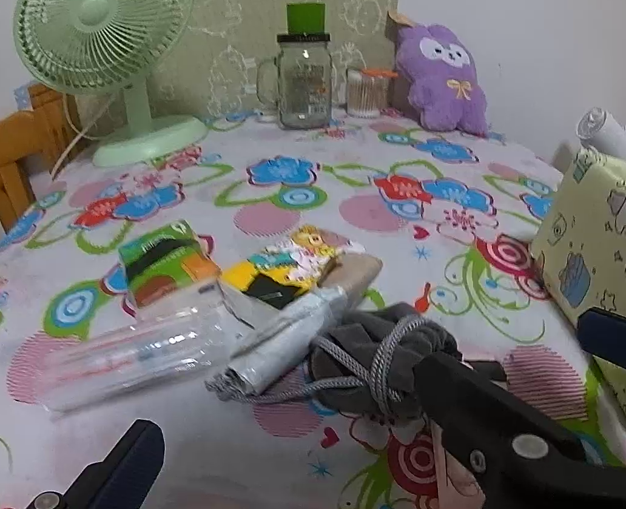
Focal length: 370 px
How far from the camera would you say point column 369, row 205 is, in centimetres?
31.2
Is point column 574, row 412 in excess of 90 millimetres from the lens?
yes
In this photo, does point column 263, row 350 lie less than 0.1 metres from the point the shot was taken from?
no
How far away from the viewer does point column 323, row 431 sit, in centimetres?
14.7
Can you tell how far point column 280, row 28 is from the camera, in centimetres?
53.5
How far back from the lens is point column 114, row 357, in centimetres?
15.8
